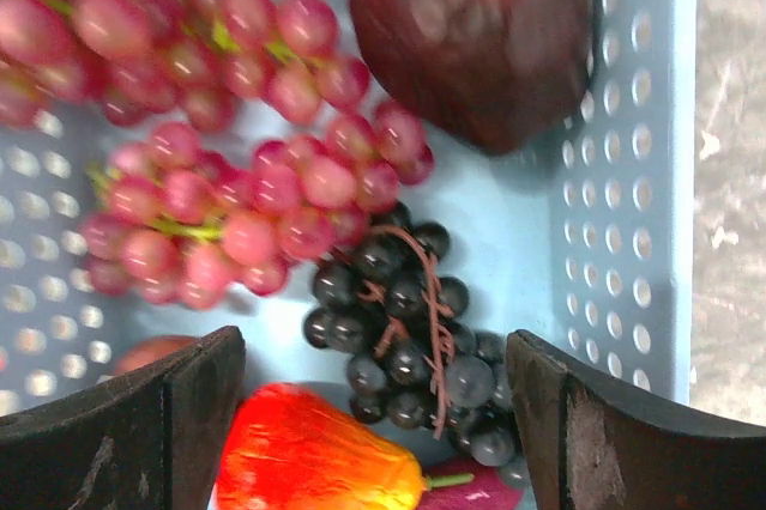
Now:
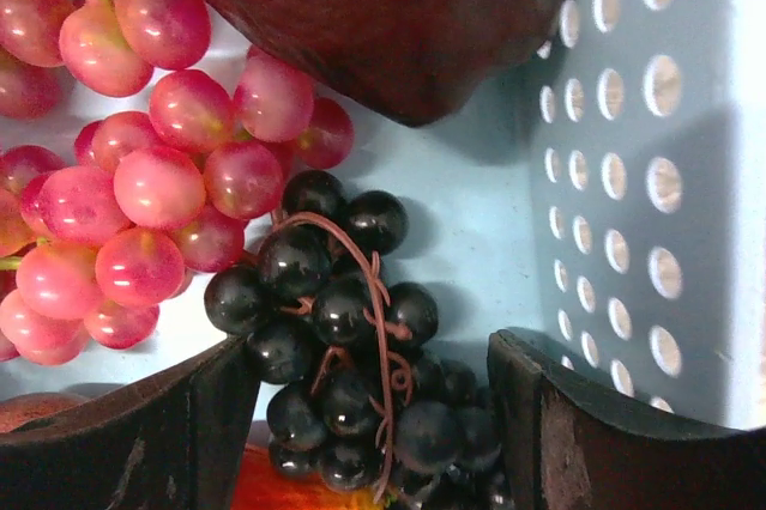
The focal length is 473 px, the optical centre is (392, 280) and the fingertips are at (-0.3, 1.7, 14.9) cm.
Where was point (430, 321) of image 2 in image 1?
[466, 303]
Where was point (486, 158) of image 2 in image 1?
[521, 190]
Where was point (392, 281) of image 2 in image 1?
[439, 279]
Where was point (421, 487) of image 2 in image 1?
[466, 418]
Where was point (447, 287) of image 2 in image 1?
[479, 286]
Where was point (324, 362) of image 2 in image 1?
[385, 335]
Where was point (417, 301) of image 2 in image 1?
[458, 289]
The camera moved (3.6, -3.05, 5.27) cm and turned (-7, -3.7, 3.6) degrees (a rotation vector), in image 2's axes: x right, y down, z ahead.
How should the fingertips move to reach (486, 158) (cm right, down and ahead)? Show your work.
In image 1: (521, 190)
Lens distortion: small
Without the rotation = (521, 190) rotated by (7, 3.7, -3.6) degrees = (551, 116)
Parallax in x = 551 - 486 = 65 px
Pixels from centre = 551 - 392 = 159 px
Depth = (focal length * move right - pixels from centre * move ahead) / parallax = (473 * 3.6 - 159 * 5.27) / 65 = (1702.8 - 837.93) / 65 = 864.87 / 65 = 13.3 cm
Right of the camera = (x - centre x) * depth / focal length = (486 - 392) * 13.3 / 473 = 2.6 cm
Down from the camera = (y - centre y) * depth / focal length = (158 - 280) * 13.3 / 473 = -3.4 cm
Offset = (right, down, depth) - fingertips = (2.6, -3.4, 13.3) - (-0.3, 1.7, 14.9) = (2.9, -5.1, -1.6) cm
Would closing now pinch that exact spot? no
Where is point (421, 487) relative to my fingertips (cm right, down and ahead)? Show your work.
In image 1: (466, 418)
Lens distortion: small
Without the rotation = (466, 418) rotated by (7, 3.7, -3.6) degrees = (502, 353)
Parallax in y = 353 - 487 = -134 px
Pixels from centre = 353 - 280 = 73 px
Depth = (focal length * move down - pixels from centre * move ahead) / parallax = (473 * (-3.05) - 73 * 5.27) / (-134) = (-1442.65 - 384.71) / (-134) = -1827.36 / (-134) = 13.6 cm
Right of the camera = (x - centre x) * depth / focal length = (421 - 392) * 13.6 / 473 = 0.8 cm
Down from the camera = (y - centre y) * depth / focal length = (487 - 280) * 13.6 / 473 = 6.0 cm
Offset = (right, down, depth) - fingertips = (0.8, 6.0, 13.6) - (-0.3, 1.7, 14.9) = (1.1, 4.3, -1.3) cm
Would closing now pinch that exact spot? maybe
